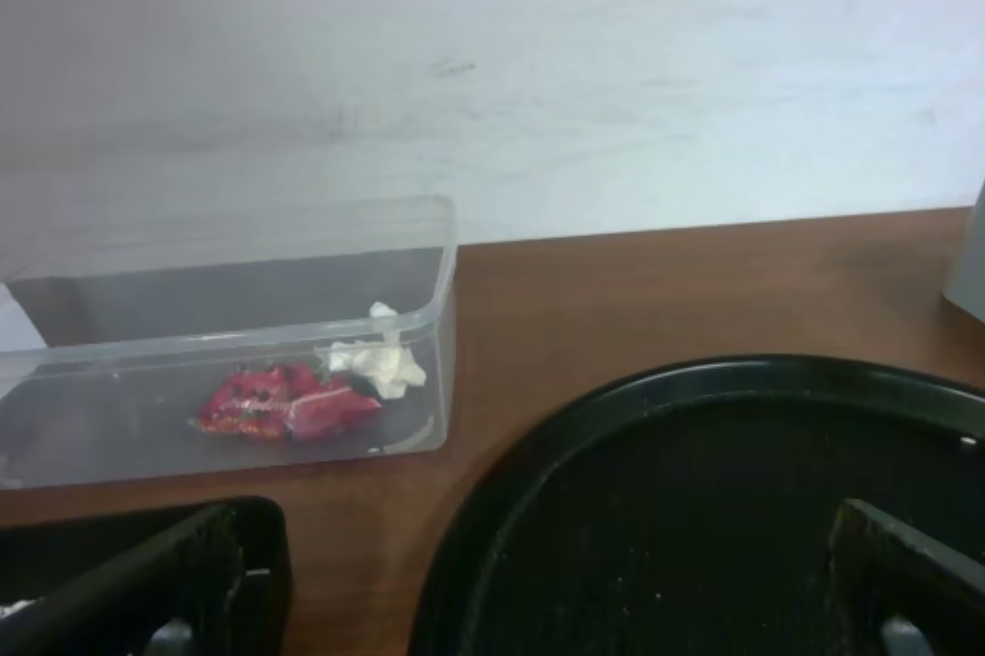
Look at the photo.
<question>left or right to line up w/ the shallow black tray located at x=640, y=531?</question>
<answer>right</answer>
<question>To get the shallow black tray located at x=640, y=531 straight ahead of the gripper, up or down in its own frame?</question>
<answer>down</answer>
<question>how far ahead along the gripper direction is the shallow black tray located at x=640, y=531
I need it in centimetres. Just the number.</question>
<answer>14.9</answer>
